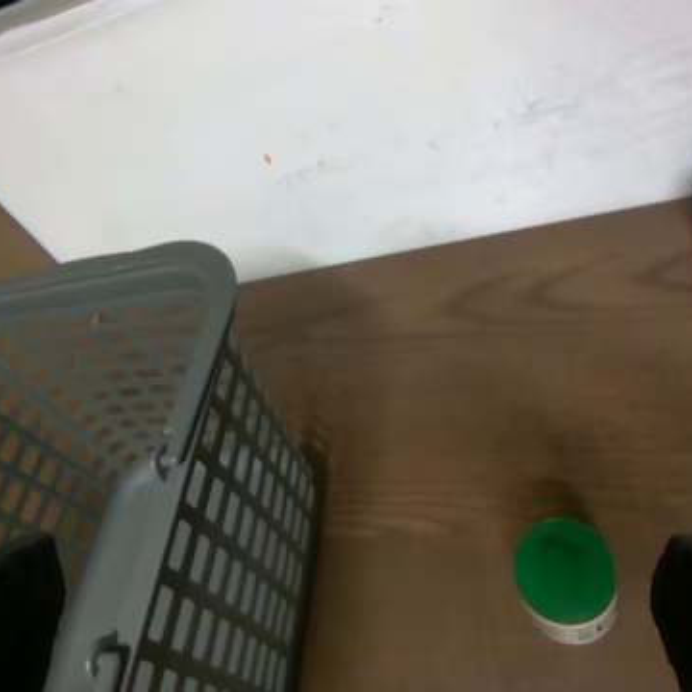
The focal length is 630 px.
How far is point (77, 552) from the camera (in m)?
0.593
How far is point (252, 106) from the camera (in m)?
0.628
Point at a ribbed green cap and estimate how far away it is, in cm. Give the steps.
Position in the image: (564, 558)
Edge pixels: (566, 518), (566, 623)
Span in the image = 623 - 518 = 105 px
Real span: about 6.8 cm
Distance = focal length * real span / span in the image = 630 * 6.8 / 105 = 40.8 cm
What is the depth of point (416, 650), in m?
0.489
